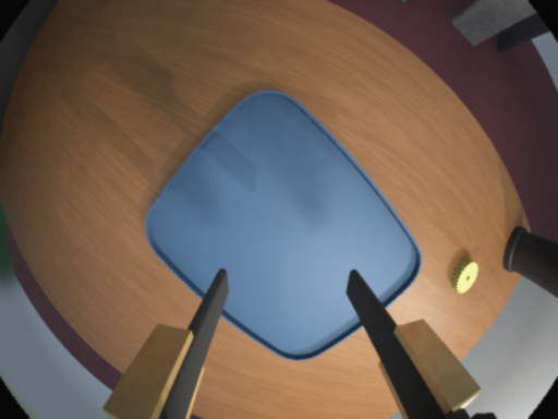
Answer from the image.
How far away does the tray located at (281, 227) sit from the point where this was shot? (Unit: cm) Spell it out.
nineteen centimetres
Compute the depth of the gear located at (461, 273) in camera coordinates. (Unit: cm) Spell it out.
eighteen centimetres
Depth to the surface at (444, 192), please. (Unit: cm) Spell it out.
eighteen centimetres
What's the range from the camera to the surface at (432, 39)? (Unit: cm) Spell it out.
seventy-two centimetres
